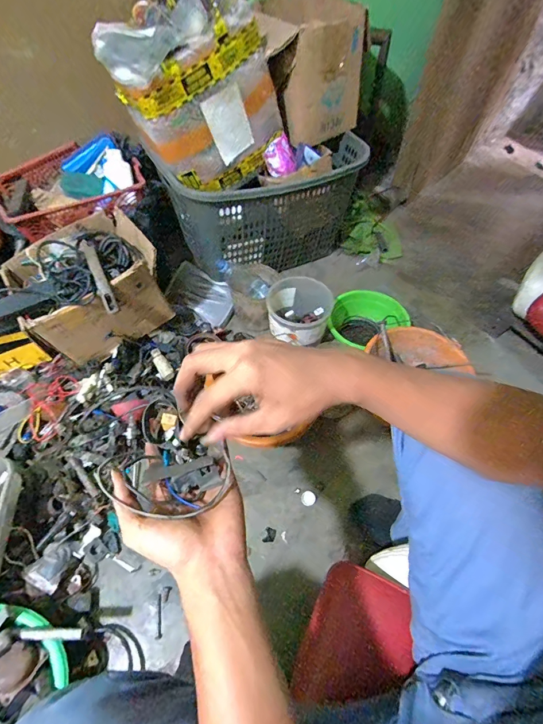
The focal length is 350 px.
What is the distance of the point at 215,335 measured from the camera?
951 mm

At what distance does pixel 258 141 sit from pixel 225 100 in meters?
0.145

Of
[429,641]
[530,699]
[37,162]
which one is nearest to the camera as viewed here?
[530,699]

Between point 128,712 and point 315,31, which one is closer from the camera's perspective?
point 128,712

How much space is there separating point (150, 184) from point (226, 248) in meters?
0.245

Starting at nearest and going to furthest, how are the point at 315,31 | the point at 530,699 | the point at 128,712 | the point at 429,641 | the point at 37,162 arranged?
the point at 128,712 < the point at 530,699 < the point at 429,641 < the point at 315,31 < the point at 37,162

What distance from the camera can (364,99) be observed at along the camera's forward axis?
1238 mm

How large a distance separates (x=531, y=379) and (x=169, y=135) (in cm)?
112.4

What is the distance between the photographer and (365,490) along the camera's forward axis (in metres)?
0.769

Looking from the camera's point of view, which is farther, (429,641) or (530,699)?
(429,641)

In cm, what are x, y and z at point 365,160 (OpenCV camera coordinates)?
(27.6, -58.3, 103.9)

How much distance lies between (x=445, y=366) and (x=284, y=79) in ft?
2.660

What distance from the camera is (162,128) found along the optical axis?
2.571 feet

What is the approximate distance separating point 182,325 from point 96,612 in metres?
0.653

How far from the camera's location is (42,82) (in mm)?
905

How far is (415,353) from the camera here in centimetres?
87.9

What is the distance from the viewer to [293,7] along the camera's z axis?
0.898 metres

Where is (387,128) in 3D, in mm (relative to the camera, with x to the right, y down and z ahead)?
(397, -790, 1218)

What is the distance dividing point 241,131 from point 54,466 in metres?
0.881

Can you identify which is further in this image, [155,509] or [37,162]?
[37,162]

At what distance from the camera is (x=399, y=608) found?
0.478 meters

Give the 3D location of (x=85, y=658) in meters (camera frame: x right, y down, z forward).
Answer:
(-0.320, 0.512, 0.595)

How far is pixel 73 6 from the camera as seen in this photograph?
2.700 ft
